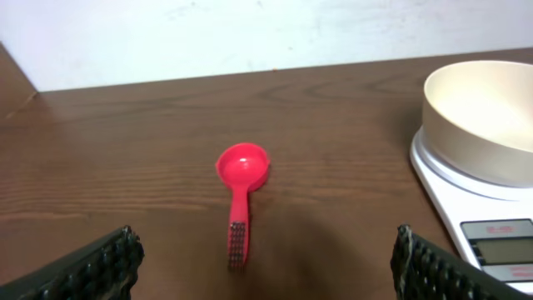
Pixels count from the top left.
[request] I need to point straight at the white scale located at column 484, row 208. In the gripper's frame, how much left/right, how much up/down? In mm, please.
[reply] right by 217 millimetres, down by 99 millimetres
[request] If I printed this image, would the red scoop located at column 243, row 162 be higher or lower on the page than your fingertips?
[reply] higher
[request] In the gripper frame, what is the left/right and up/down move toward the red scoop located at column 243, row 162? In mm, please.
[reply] left by 33 millimetres, down by 100 millimetres
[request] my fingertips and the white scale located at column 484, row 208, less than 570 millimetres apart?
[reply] yep
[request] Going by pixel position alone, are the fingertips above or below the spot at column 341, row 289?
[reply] above
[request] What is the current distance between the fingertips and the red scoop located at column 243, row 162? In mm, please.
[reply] 265 millimetres
